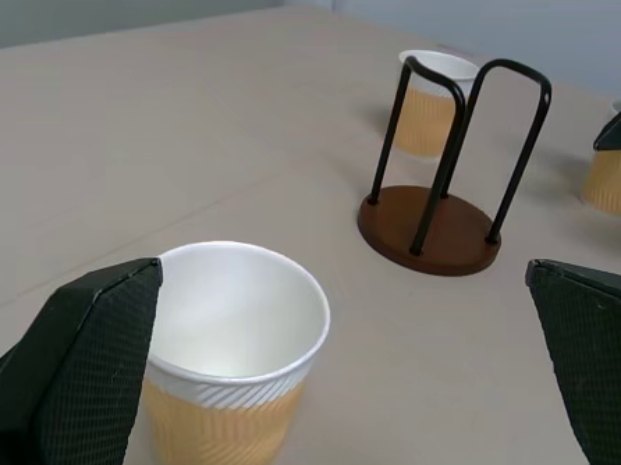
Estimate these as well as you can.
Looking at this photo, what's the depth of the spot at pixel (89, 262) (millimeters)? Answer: The spot at pixel (89, 262) sits about 329 mm away.
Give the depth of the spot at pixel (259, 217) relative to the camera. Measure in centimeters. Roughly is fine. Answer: The spot at pixel (259, 217) sits about 39 cm away.
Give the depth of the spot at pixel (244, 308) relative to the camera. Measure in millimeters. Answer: About 236 mm.
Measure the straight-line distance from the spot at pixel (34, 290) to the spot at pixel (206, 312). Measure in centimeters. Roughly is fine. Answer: Roughly 13 cm.
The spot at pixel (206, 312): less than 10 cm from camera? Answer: No.
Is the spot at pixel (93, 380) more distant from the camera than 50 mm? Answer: Yes.
